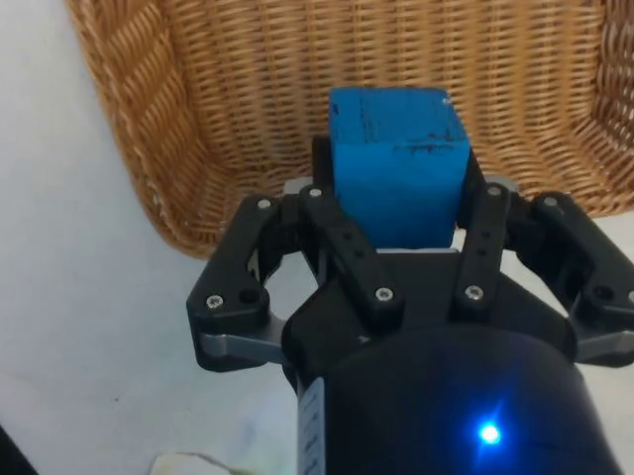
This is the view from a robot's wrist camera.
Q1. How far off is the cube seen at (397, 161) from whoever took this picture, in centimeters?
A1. From where the picture was taken, the cube seen at (397, 161) is about 19.4 cm away.

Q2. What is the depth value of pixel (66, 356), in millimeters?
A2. Seen from the camera, pixel (66, 356) lies at a depth of 515 mm.

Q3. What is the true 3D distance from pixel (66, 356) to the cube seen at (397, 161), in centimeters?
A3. Straight-line distance, pixel (66, 356) to the cube seen at (397, 161): 41.9 cm.

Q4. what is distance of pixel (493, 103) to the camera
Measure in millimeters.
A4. In this image, the depth of pixel (493, 103) is roughly 363 mm.

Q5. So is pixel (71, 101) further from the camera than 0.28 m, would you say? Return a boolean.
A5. True

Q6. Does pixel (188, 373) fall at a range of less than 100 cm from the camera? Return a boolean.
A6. True

